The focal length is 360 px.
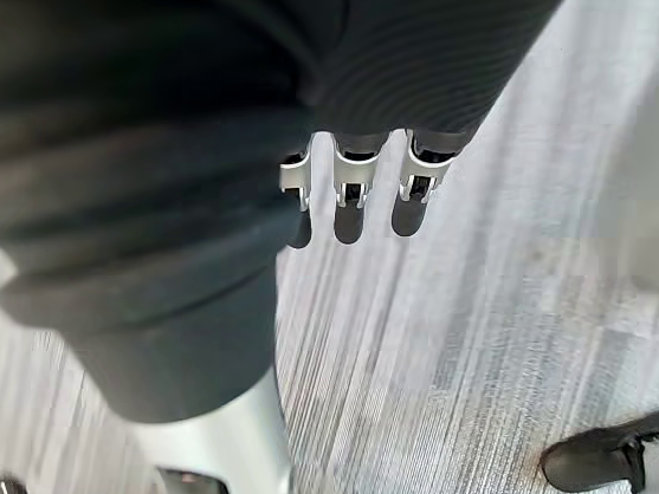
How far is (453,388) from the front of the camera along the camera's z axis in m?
0.52

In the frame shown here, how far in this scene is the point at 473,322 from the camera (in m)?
0.52

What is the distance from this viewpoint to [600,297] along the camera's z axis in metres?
0.46

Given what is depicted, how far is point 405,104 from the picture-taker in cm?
7.8

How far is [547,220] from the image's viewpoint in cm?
49.8

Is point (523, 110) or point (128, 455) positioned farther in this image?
point (128, 455)

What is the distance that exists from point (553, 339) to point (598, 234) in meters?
0.15

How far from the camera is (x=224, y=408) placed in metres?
0.07

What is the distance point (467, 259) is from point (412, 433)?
0.28 metres

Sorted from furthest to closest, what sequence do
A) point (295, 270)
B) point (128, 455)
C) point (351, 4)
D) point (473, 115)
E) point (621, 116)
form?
1. point (128, 455)
2. point (295, 270)
3. point (621, 116)
4. point (473, 115)
5. point (351, 4)

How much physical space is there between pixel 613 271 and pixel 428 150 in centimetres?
47.7

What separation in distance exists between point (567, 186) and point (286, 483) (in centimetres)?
54.1

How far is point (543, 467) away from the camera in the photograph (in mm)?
463

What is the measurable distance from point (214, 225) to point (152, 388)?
1.26 inches

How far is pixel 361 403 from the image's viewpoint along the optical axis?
57.7 centimetres

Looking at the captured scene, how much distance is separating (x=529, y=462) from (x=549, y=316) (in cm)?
20.3

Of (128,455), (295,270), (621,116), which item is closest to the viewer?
(621,116)

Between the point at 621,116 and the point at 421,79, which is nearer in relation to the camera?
the point at 421,79

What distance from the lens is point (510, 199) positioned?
0.52 m

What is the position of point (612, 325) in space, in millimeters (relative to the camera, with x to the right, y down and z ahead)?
(361, 101, 453)

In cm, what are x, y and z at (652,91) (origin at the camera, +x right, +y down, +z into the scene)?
(40.5, -19.5, 45.8)

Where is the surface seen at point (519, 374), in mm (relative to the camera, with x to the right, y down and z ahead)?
(265, 177, 489)

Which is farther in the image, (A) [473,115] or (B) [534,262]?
(B) [534,262]
